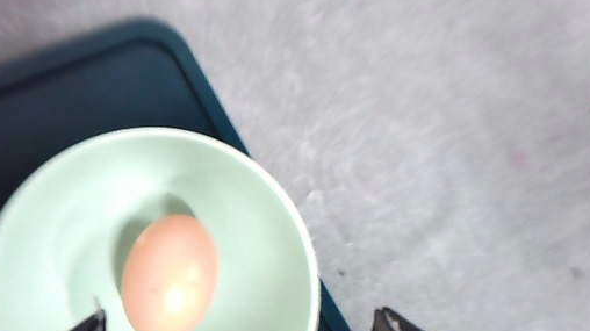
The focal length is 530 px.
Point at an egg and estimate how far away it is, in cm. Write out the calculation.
Location: (168, 278)
Endpoints: (126, 264), (214, 291)
Size in the image = √((214 − 126)² + (291 − 264)²) = 92 px
True size ≈ 4.4 cm
Distance = focal length × true size ÷ size in the image = 530 × 4.4 ÷ 92 = 25.3 cm
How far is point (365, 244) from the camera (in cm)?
31.4
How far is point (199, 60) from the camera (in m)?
0.307
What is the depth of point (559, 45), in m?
0.394
